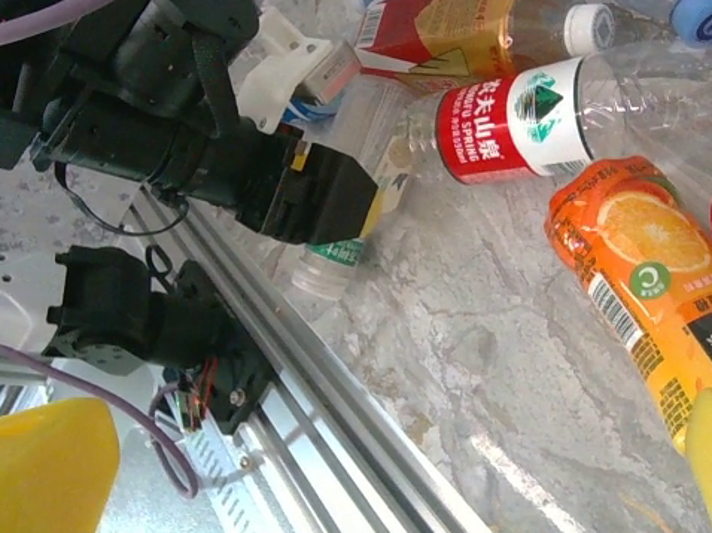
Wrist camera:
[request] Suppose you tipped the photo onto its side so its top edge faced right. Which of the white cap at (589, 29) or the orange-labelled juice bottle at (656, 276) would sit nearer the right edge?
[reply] the white cap
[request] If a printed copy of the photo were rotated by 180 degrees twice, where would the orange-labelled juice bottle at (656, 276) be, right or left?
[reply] right
